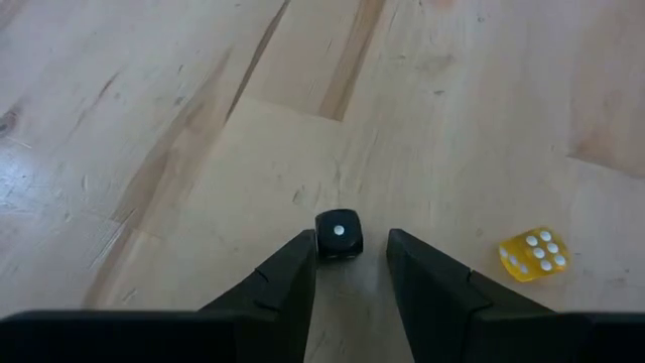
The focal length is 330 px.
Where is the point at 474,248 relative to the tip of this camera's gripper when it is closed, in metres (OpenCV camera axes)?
(0.041, 0.003, 0.002)

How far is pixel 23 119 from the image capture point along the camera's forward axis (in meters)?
0.130

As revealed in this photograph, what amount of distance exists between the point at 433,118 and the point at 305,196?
0.198ft

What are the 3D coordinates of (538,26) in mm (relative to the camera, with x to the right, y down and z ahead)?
(99, -73, 149)

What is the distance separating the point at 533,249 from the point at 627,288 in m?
0.040

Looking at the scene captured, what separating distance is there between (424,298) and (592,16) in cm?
16.4

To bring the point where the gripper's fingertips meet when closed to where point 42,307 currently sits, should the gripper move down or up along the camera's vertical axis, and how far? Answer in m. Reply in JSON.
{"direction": "down", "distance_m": 0.020}

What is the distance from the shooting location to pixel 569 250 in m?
0.111

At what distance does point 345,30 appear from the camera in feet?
0.484

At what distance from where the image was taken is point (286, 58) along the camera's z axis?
142 millimetres

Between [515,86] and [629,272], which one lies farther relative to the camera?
[515,86]

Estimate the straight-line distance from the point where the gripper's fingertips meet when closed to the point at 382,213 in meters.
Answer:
0.015

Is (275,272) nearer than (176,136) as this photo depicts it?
Yes

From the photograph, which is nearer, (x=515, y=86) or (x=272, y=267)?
(x=272, y=267)

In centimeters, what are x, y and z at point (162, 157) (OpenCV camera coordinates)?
(-6.2, -1.0, 12.4)

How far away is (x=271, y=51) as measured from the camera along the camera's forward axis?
143 mm

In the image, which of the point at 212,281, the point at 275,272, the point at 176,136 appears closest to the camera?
the point at 275,272

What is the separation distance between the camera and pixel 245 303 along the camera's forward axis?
0.060 m

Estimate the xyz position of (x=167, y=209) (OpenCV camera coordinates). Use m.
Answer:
(-0.056, 0.009, 0.116)

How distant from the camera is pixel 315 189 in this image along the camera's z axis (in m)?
0.119

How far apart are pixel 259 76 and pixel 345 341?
107mm

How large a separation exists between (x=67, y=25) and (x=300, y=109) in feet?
0.387

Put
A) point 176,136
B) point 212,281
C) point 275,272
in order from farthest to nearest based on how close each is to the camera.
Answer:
point 176,136, point 212,281, point 275,272

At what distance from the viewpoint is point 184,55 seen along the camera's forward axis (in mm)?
142

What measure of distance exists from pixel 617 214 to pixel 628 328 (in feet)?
0.356

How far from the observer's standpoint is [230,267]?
0.109 meters

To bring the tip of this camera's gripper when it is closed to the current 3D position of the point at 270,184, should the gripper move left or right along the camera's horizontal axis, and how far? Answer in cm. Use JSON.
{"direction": "left", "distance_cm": 3.0}
